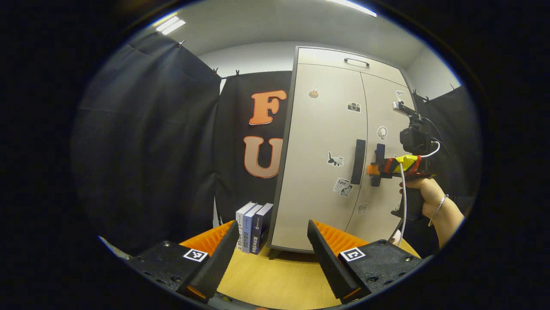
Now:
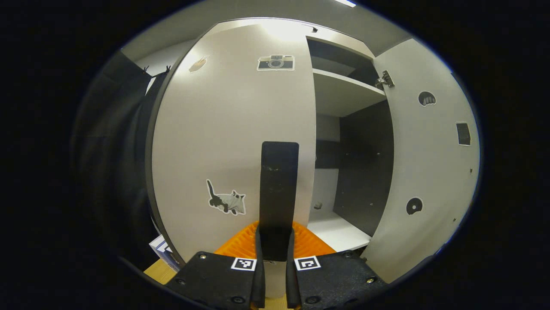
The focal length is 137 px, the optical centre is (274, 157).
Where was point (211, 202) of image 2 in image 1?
[327, 162]
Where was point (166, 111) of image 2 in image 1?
[300, 117]
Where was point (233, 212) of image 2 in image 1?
[337, 166]
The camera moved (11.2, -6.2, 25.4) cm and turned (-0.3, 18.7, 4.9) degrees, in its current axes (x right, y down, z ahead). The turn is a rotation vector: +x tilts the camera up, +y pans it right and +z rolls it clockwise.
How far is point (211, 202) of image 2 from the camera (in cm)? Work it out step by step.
Match in image 1: (327, 162)
Lens distortion: too large to triangulate
Depth ~ 16.4 cm
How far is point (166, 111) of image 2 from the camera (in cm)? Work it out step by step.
Match in image 1: (300, 117)
Lens distortion: too large to triangulate
Depth ~ 16.4 cm
